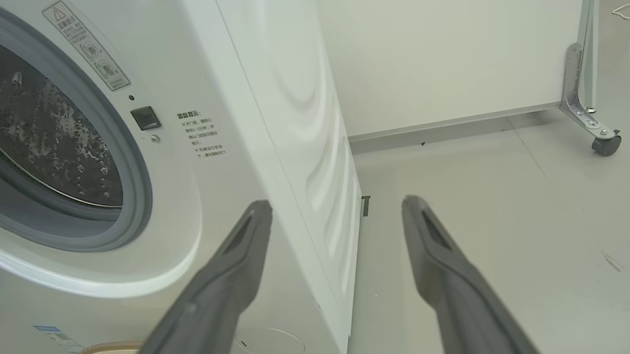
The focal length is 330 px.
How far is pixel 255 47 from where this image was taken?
33.8cm

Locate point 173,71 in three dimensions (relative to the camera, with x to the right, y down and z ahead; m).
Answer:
(-0.114, -0.086, 0.270)

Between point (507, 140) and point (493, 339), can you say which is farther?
point (507, 140)

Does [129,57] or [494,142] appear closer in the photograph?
[129,57]

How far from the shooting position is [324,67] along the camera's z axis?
61.0 cm

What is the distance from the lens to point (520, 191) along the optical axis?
72.5cm

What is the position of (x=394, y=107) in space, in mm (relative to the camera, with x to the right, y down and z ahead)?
(221, -194, 905)

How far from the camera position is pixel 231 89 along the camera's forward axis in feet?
0.946

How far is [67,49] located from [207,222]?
20.4 cm

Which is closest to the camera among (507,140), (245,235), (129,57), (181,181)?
(245,235)

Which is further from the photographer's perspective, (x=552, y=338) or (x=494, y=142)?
(x=494, y=142)

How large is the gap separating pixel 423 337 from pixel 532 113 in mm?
784

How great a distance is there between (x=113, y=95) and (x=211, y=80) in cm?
11.4

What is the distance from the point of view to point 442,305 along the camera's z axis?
3.30 inches

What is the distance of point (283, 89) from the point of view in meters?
0.400

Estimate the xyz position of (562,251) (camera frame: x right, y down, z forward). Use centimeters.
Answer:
(45.8, 13.9, 58.0)

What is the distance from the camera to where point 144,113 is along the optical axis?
319 millimetres

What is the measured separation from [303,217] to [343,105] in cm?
55.9

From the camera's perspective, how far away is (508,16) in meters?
0.740

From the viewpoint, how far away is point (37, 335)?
82.4 cm

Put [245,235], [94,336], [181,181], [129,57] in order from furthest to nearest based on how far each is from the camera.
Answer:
[94,336], [181,181], [129,57], [245,235]

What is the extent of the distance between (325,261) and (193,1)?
362 millimetres

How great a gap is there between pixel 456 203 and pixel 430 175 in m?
0.129
